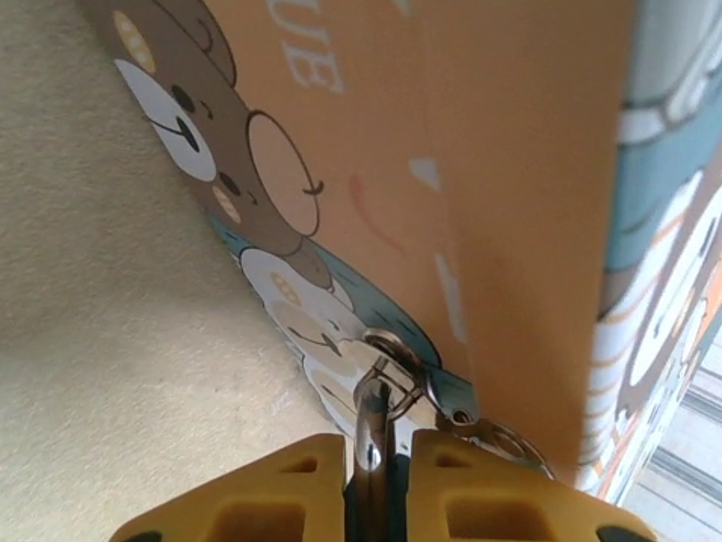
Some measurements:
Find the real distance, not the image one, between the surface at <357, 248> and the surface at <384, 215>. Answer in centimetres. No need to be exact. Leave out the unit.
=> 1
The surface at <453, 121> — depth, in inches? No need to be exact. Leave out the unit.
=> 2
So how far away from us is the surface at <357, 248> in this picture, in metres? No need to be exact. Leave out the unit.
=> 0.07
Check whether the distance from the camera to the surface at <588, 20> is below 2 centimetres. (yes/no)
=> no
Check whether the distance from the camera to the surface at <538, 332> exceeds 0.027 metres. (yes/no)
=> yes
